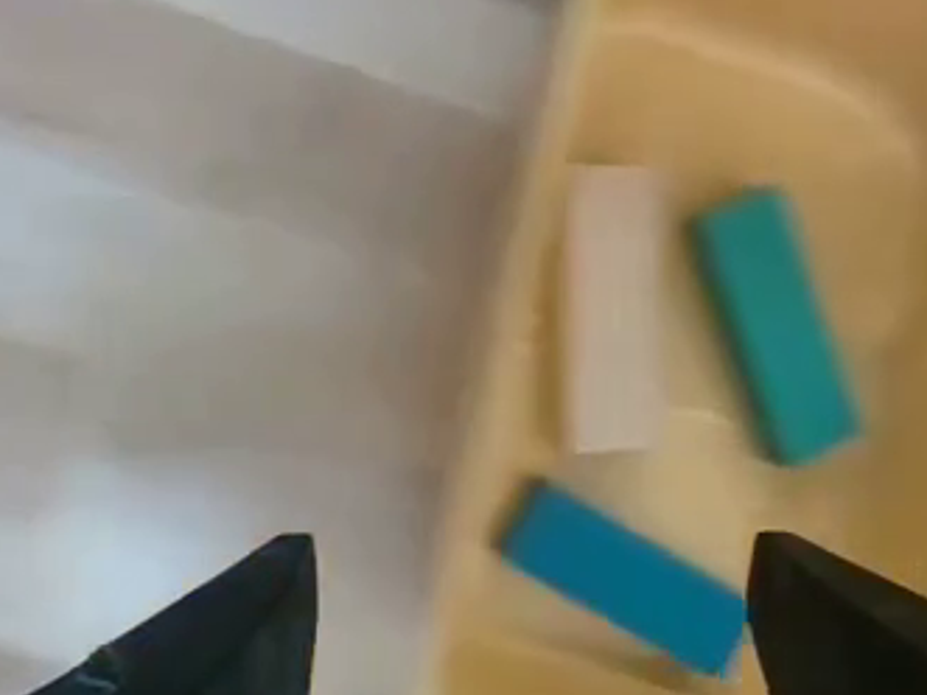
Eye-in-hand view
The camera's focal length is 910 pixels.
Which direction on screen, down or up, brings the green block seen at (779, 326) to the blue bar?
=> down
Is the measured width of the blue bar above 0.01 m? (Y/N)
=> Y
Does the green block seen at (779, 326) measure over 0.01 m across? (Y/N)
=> Y
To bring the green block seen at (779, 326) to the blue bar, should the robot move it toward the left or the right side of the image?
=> left
